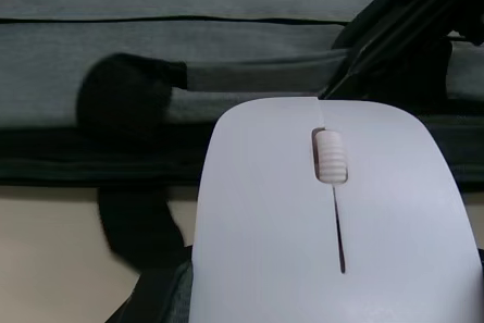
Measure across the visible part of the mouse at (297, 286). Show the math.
Actual size ≈ 5.5 cm
Endpoints: (193, 286), (483, 286)
Size in pixels = 483 - 193 = 290 px
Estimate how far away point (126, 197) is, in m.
0.198
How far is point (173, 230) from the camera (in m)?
0.191
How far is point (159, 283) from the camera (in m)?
0.075
